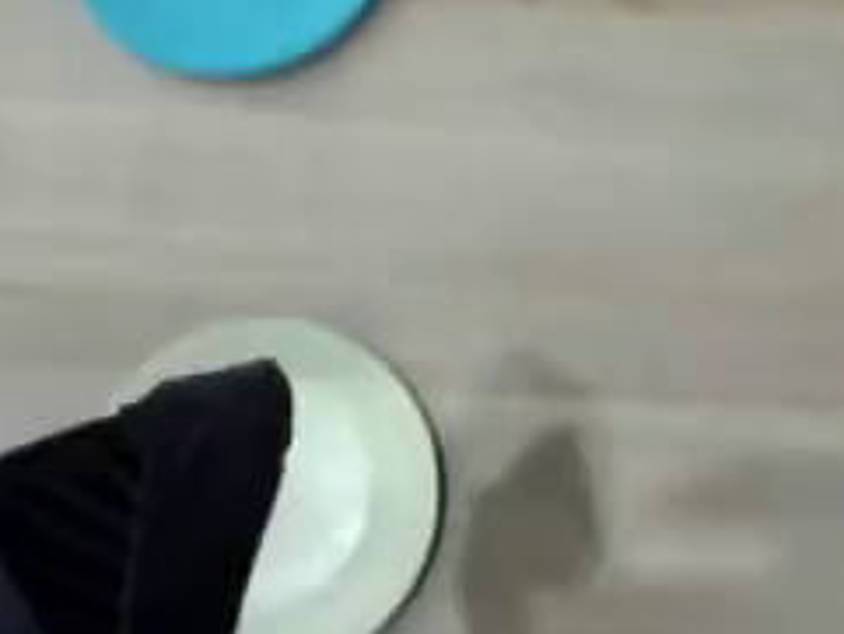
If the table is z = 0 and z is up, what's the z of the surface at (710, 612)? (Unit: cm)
0.0 centimeters

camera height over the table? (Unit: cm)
41.5 centimeters

